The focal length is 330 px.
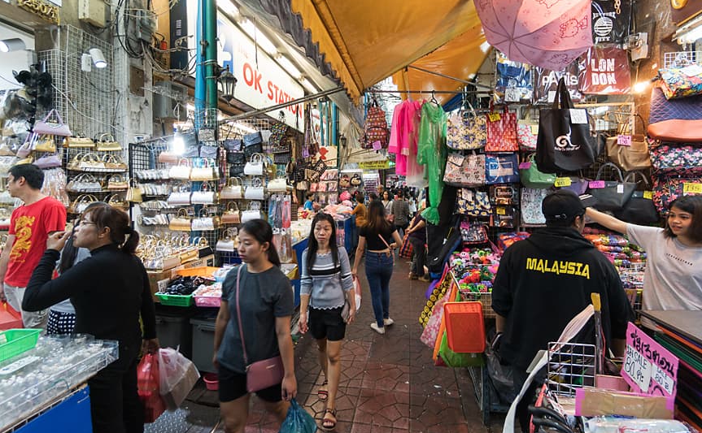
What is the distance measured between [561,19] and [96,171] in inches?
240

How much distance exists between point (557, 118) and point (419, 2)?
1.80m

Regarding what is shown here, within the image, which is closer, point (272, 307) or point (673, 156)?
point (272, 307)

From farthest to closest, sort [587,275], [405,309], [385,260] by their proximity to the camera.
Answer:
[405,309], [385,260], [587,275]

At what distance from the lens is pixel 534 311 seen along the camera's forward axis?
202 cm

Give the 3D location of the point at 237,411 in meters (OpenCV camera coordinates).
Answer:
(-0.75, 1.30, 2.22)

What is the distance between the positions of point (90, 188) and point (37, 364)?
4.07 meters

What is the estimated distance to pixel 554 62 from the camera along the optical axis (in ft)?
9.53

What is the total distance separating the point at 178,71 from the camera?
625 centimetres

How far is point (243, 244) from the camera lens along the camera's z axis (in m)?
2.14

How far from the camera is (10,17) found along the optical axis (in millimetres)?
4553

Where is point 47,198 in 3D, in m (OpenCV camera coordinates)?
(-2.89, -0.17, 3.18)

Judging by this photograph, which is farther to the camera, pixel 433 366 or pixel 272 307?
pixel 433 366

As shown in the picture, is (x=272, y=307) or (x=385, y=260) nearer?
(x=272, y=307)

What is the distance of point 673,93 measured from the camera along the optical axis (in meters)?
3.34

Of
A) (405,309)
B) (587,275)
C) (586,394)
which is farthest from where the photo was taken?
(405,309)

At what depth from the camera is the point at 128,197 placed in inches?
194

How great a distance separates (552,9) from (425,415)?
3698mm

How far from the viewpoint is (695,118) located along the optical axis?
3369 millimetres

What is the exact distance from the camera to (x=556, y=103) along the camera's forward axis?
10.9 ft

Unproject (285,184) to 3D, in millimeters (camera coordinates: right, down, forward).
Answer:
(-902, -455, 4550)

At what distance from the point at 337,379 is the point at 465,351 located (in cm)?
115

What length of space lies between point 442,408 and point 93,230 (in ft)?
10.4
